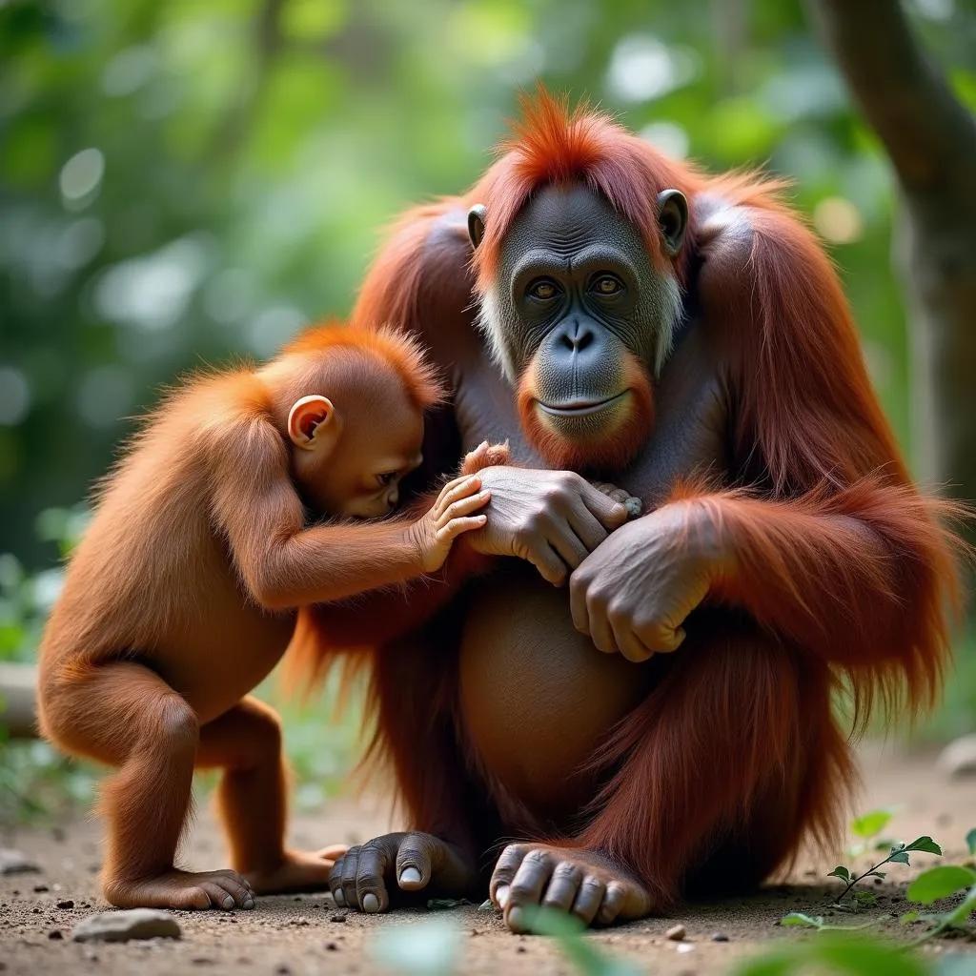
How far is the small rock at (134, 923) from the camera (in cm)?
317.6
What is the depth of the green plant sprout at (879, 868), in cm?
397.2
